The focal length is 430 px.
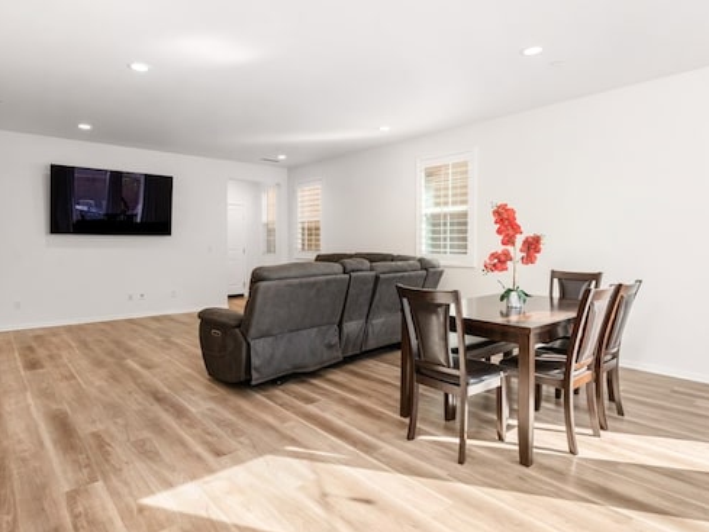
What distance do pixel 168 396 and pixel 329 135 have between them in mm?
4034

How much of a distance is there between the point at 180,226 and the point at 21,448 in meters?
5.11

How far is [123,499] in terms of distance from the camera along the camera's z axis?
2.00m

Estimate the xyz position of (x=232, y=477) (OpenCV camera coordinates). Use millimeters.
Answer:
(-640, 1099, 2221)

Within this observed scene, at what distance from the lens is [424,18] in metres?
2.79

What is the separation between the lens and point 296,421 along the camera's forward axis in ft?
9.61

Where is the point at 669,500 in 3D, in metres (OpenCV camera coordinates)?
(1.48, 1.11, 2.19)

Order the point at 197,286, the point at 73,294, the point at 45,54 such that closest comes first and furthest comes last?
1. the point at 45,54
2. the point at 73,294
3. the point at 197,286

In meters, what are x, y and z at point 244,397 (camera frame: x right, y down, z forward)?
(-0.87, 1.03, 3.31)

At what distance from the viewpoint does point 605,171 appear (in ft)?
14.5

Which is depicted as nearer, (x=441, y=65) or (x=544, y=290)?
(x=441, y=65)

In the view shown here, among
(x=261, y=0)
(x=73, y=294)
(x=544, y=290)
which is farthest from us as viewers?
(x=73, y=294)

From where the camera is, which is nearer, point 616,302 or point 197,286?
point 616,302

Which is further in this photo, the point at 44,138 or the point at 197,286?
the point at 197,286

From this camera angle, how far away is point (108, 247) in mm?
6306

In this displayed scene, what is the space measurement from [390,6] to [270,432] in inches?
110

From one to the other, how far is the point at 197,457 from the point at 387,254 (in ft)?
14.2

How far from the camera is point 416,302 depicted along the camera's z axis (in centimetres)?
253

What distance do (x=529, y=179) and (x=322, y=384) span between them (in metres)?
3.27

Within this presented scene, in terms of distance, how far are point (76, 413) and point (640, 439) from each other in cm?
372

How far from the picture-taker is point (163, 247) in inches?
272

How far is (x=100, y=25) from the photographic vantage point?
272 cm

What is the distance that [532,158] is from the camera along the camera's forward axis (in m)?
4.93
